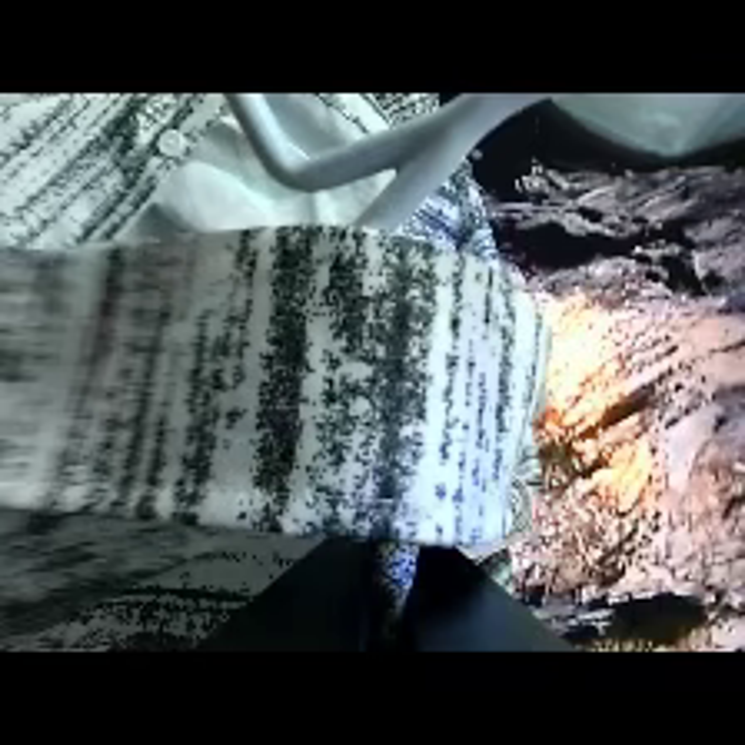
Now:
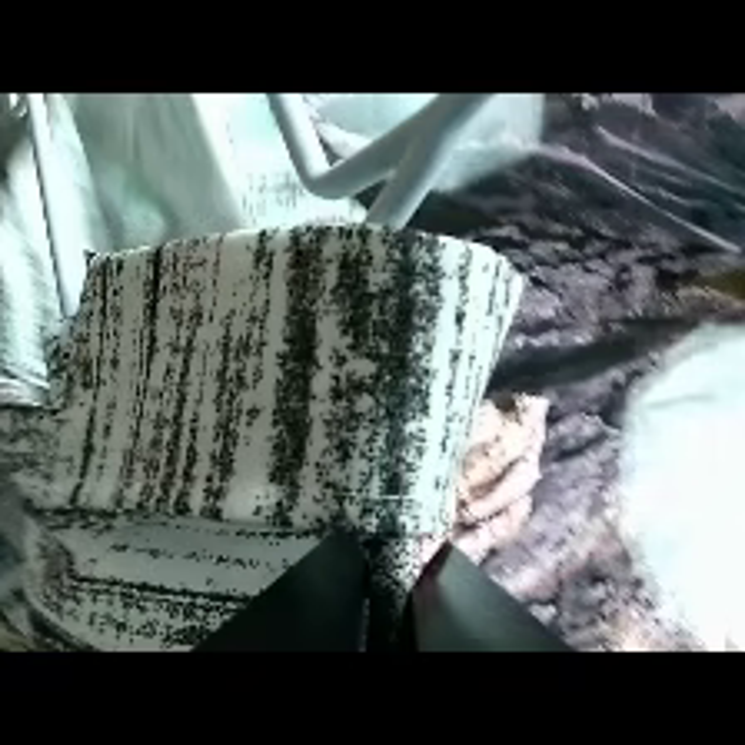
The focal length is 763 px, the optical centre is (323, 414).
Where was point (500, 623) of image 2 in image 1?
on the gripper
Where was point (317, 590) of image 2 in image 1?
on the gripper
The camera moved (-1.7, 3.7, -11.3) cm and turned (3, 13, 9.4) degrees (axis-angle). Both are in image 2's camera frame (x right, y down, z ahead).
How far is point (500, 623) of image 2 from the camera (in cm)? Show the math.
Match in image 1: it moves with the camera, so can't triangulate
Depth by eye ~ 11.1 cm
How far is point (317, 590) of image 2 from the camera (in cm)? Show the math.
Match in image 1: it moves with the camera, so can't triangulate
Depth by eye ~ 12.1 cm
